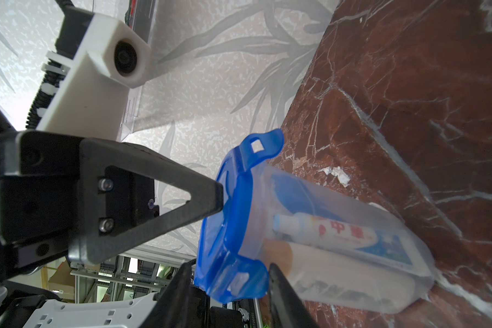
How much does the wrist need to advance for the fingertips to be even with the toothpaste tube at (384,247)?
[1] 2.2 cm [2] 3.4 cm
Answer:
[1] 2.2 cm
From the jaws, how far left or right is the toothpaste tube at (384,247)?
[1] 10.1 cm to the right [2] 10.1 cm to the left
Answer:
[1] 10.1 cm to the right
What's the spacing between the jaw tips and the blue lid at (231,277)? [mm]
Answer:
4 mm.
